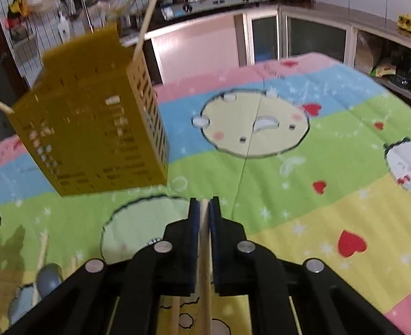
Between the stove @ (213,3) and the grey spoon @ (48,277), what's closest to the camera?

The grey spoon

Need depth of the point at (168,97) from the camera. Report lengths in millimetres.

Approx. 352 mm

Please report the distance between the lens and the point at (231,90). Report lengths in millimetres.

Approx. 336 mm

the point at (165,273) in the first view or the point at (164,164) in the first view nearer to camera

The point at (165,273) in the first view

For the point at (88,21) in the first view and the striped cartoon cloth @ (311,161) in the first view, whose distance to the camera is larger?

The point at (88,21) in the first view

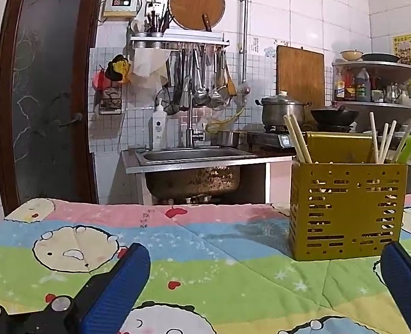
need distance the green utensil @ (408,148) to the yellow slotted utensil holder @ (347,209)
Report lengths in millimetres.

Approx. 116 mm

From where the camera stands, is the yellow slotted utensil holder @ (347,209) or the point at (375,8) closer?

The yellow slotted utensil holder @ (347,209)

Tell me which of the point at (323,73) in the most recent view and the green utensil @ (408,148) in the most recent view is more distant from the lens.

The point at (323,73) in the most recent view

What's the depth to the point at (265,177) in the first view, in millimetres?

Approx. 219 mm

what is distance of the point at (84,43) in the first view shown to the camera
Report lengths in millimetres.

Approx. 193 mm

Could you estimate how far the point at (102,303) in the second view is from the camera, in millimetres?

Approx. 77 mm

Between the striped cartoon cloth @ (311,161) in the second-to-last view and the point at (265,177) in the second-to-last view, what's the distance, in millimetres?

Approx. 54 mm

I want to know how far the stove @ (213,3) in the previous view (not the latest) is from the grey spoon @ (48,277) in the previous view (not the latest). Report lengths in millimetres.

Approx. 1353 mm

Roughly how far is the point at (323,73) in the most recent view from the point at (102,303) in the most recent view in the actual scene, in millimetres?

Approx. 2209 mm

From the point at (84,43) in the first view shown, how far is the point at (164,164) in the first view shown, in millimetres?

Approx. 165 mm

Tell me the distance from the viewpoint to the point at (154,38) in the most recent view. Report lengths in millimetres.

Approx. 1443 mm

